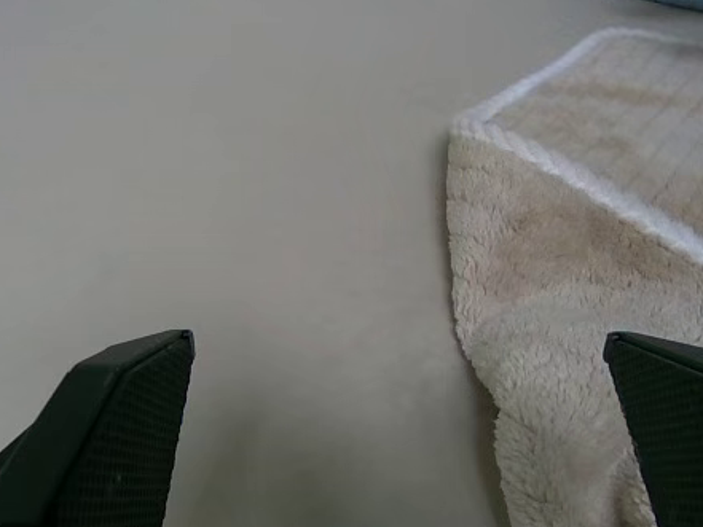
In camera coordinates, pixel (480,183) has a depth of 24.5 cm.
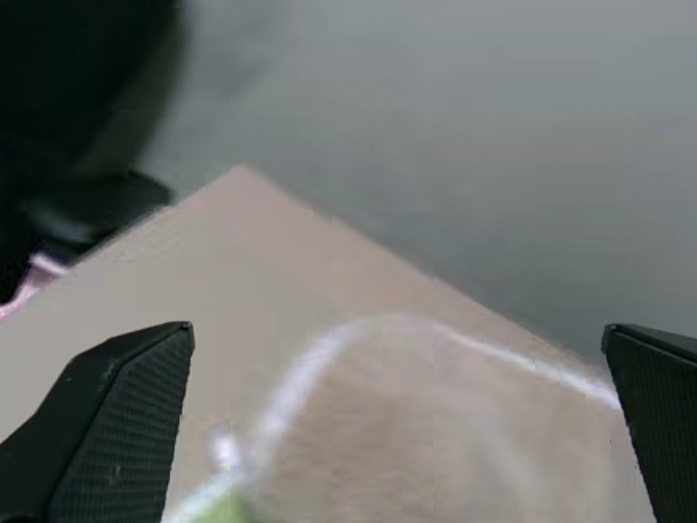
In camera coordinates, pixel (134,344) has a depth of 8.5 cm.
